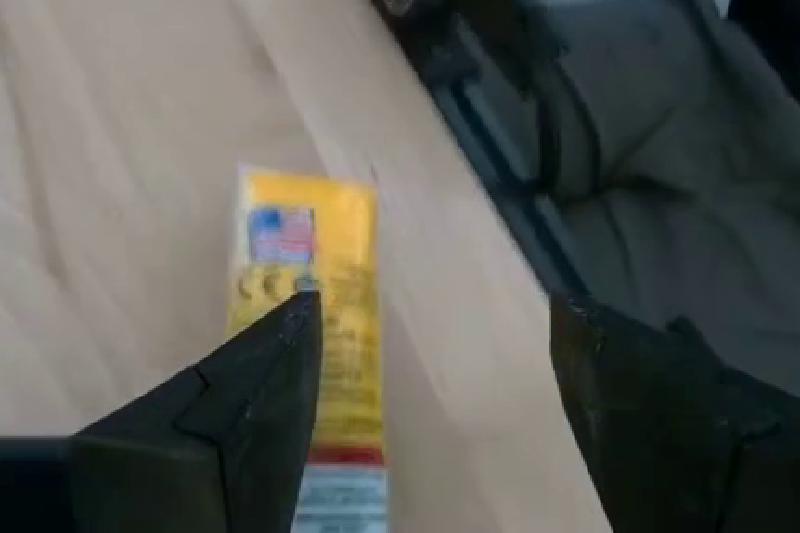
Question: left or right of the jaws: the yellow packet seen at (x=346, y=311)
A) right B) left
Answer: B

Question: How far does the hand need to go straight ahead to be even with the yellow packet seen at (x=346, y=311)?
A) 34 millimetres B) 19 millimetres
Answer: B

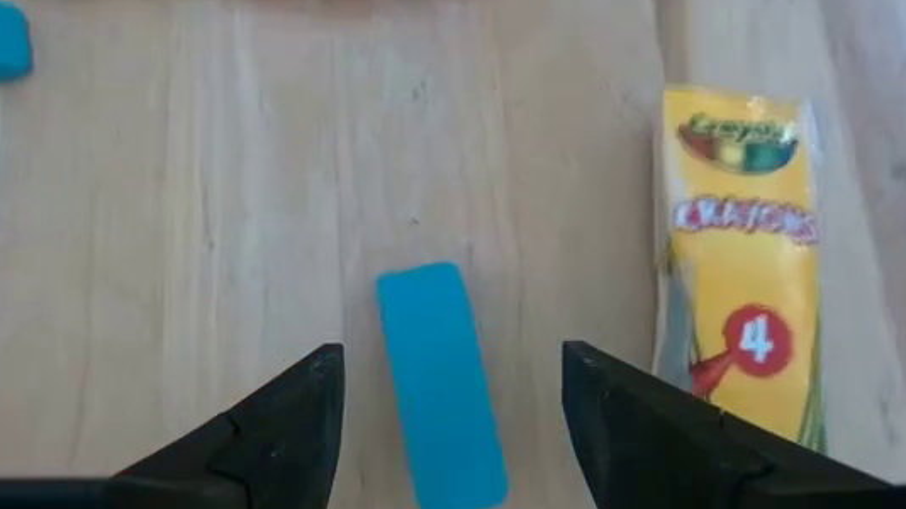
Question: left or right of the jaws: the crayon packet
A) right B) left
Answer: A

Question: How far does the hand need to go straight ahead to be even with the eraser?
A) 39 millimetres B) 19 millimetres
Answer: B

